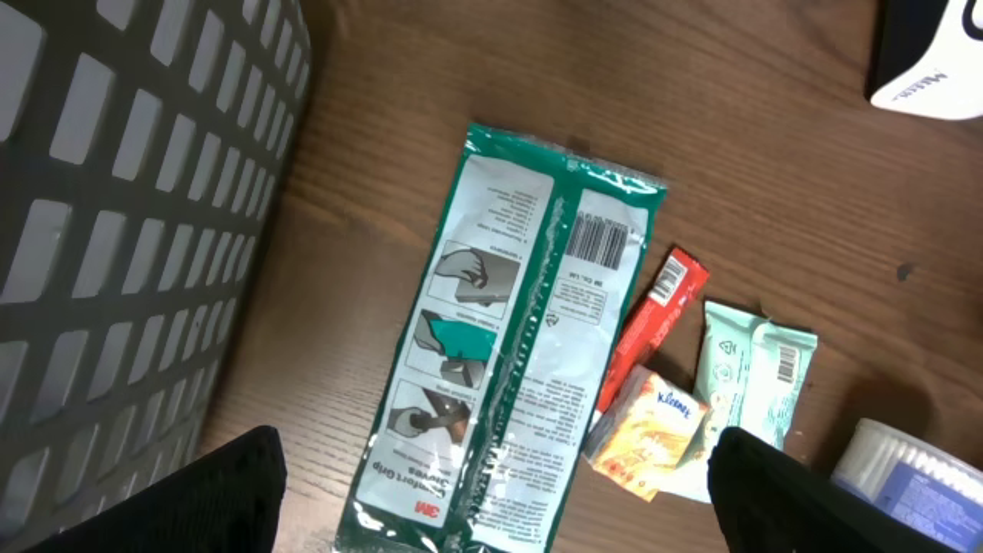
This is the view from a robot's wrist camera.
As far as I can tell, the green packet @ (544, 232) is 33 centimeters from the camera.
The lateral shift required before the jaws line up with the green packet @ (544, 232) is 3 centimeters to the right.
